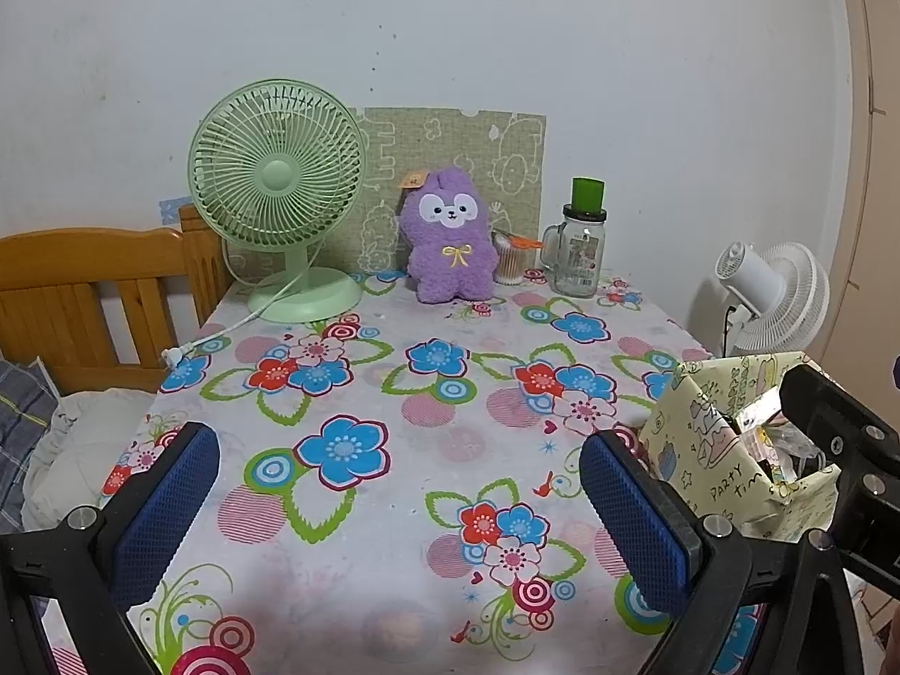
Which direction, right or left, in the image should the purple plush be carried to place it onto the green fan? Left.
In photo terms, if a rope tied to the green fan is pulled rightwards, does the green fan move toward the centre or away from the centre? Toward the centre.
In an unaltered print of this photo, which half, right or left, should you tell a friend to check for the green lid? Right.
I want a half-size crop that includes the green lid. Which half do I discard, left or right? Left.
